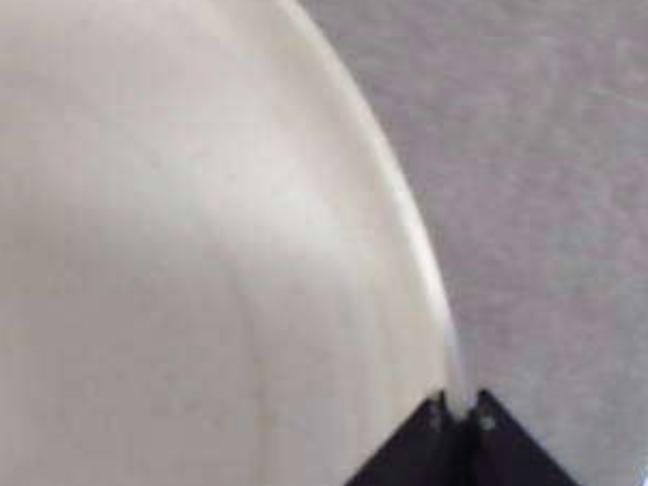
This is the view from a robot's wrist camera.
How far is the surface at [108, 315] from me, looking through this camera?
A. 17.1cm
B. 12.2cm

A

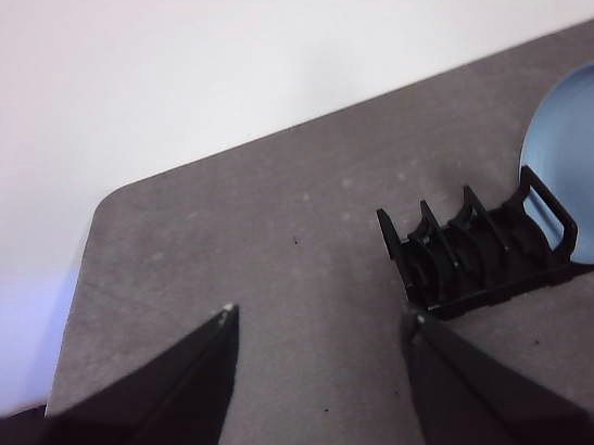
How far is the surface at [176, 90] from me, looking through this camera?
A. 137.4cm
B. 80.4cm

B

